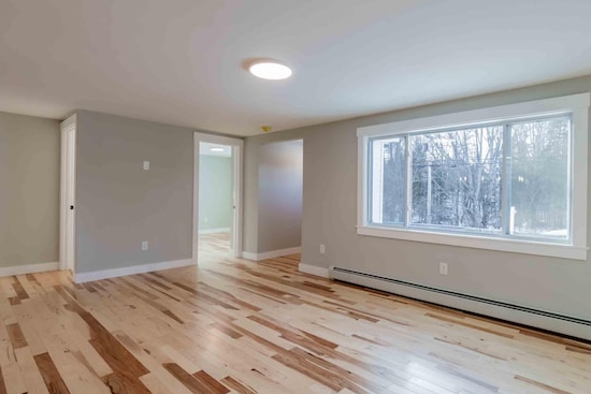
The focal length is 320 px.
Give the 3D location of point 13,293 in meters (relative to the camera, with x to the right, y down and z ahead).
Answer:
(-3.21, 1.10, 3.81)

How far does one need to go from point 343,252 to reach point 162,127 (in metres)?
3.32

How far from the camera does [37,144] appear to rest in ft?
15.7

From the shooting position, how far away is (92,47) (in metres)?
2.33

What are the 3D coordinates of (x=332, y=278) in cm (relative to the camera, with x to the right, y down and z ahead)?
(53, 114, 440)

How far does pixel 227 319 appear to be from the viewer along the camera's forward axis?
3.03m

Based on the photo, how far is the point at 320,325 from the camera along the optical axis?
288 centimetres

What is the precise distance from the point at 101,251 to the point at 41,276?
37.8 inches

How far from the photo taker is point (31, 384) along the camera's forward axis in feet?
6.67

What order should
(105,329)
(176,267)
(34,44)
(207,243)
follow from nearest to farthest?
(34,44), (105,329), (176,267), (207,243)

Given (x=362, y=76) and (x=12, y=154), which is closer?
(x=362, y=76)

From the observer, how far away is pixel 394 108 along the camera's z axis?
373cm

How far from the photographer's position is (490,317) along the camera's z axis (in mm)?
3012

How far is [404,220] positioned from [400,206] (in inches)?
7.4

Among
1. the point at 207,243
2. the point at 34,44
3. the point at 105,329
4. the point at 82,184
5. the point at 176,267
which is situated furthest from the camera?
the point at 207,243

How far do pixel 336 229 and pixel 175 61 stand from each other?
2859mm

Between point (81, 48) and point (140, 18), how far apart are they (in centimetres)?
74

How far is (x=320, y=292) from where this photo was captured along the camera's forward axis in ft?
12.6

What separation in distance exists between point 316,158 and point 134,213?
275 cm

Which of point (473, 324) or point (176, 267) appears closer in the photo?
point (473, 324)

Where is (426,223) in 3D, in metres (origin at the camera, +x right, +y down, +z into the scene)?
(1.55, 0.32, 3.67)

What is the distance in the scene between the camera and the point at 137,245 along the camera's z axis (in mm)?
4761

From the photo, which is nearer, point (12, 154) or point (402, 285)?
point (402, 285)
